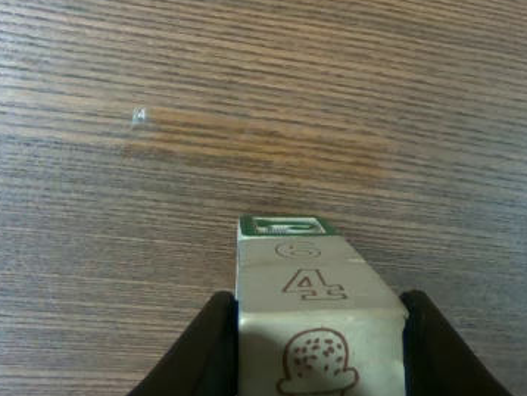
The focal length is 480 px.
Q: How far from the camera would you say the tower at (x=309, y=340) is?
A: Approximately 3.2 in.
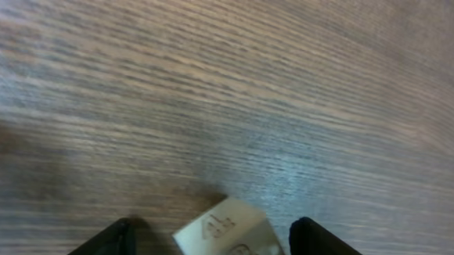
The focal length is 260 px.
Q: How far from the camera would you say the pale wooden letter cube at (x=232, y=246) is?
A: Approximately 3.4 in.
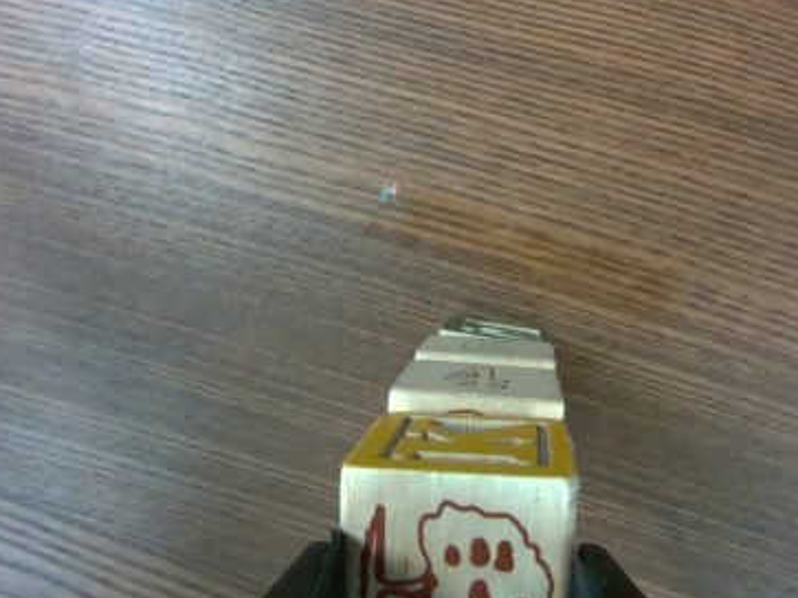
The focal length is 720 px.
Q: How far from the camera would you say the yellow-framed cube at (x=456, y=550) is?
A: Approximately 3.5 in.
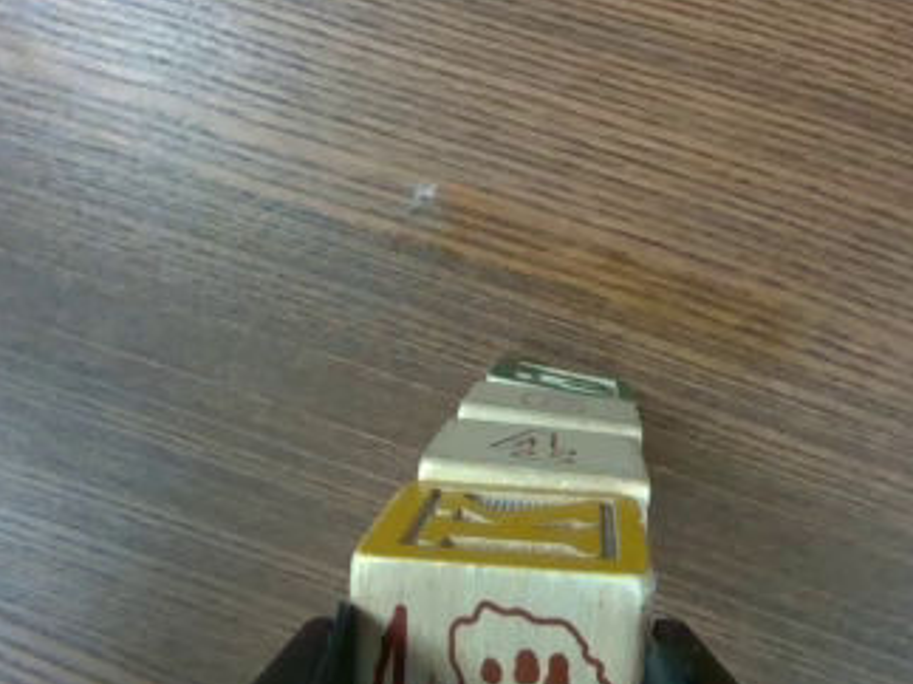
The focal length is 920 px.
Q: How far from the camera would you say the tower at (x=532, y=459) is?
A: Approximately 5.0 in.
